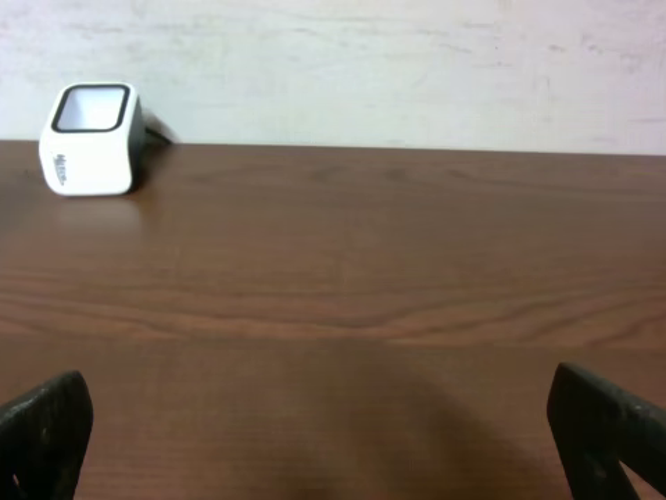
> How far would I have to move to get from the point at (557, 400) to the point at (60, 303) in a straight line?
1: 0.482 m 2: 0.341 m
2
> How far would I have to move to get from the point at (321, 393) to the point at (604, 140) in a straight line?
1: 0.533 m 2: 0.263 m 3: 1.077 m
1
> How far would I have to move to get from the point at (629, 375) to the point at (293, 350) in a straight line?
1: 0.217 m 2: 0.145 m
1
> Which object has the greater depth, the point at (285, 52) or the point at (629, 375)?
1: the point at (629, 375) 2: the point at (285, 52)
2
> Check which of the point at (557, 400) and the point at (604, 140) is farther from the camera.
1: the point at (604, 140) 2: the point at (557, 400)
1
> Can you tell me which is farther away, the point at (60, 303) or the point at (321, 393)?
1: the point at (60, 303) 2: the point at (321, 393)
1
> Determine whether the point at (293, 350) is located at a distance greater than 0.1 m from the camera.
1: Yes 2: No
1
